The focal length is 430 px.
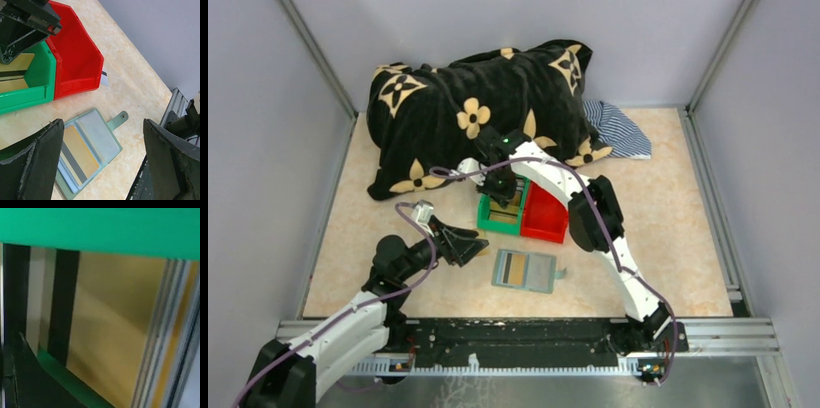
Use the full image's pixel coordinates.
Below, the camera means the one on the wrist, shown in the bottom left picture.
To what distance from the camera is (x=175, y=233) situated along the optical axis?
89 mm

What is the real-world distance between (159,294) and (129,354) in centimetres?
3.4

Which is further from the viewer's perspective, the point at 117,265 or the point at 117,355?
the point at 117,355

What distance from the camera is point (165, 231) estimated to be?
89 mm

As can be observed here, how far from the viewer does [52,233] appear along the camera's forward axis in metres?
0.088

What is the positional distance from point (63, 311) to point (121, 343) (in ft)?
0.098

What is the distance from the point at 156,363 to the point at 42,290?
58mm

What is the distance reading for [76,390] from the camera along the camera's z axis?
0.646 feet

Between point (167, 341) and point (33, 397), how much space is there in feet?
0.340

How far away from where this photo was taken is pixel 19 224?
0.087 meters

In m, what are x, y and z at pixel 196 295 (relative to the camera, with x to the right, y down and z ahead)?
(0.034, -0.005, 0.166)

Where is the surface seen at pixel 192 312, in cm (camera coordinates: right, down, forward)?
(3.4, 0.1, 17.0)

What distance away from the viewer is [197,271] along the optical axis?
0.535 ft

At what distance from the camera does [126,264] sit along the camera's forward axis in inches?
6.92

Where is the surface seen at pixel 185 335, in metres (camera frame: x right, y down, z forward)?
(0.032, 0.010, 0.175)

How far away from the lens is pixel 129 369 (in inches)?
8.07

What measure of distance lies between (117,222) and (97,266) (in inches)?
3.51

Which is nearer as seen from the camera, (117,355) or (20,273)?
(20,273)

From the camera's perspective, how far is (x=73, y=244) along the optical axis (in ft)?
0.295
